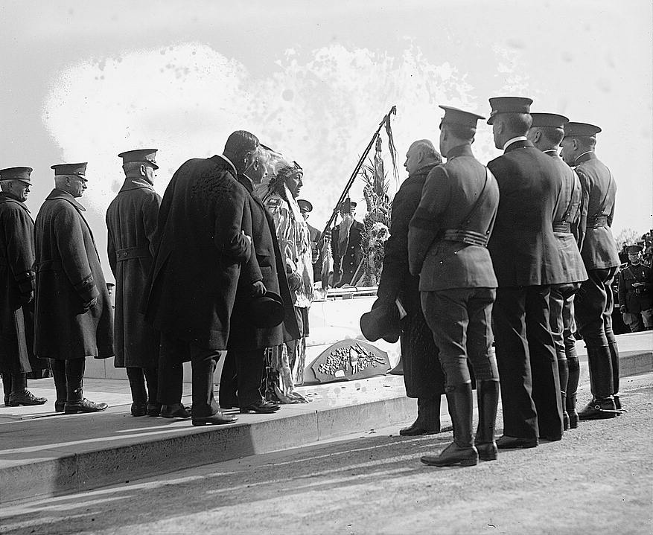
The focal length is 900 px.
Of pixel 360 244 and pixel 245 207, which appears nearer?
pixel 245 207

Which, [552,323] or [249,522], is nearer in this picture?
[249,522]

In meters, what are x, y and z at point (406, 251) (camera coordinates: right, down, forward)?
(0.52, -0.10, 5.79)

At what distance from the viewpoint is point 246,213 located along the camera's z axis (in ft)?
19.6

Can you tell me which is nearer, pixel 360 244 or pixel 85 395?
pixel 85 395

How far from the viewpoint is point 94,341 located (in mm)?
6809

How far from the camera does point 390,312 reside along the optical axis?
5695 mm

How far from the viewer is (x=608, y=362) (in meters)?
6.73

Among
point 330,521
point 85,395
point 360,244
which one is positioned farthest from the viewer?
point 360,244

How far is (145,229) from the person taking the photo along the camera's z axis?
6.54 metres

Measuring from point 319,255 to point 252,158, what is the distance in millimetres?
4725

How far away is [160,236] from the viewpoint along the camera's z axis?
6113mm

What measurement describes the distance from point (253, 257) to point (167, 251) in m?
0.57

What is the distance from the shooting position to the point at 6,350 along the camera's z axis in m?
7.40

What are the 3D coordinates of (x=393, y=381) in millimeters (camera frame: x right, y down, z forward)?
(636, 1081, 8562)

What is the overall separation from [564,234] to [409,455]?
5.99 ft

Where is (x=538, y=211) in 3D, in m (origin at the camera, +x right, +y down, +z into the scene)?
(1.34, -0.35, 5.70)

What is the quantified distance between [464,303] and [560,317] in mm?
1245

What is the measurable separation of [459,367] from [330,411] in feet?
5.66

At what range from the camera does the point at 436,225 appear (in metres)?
5.11

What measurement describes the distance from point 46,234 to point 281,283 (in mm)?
1841

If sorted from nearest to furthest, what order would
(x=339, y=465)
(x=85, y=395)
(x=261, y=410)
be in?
(x=339, y=465), (x=261, y=410), (x=85, y=395)

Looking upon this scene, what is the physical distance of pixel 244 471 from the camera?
17.0ft
